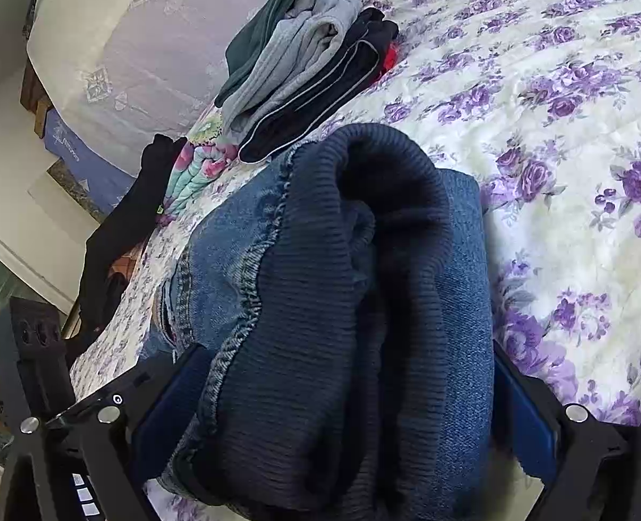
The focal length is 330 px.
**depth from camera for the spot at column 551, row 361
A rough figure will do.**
3 inches.

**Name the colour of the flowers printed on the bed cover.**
The flowers are purple.

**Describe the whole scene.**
A two-sided black gripper is positioned around folded denim with dark ribbed fabric on a bed with a floral cover. More folded clothes are stacked farther back, and a dark garment hangs over the edge of the bed.

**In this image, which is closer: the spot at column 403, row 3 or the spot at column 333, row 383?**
The spot at column 333, row 383.

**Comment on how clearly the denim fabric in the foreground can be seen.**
The denim is clear enough that its stitching and frayed seam can be made out.

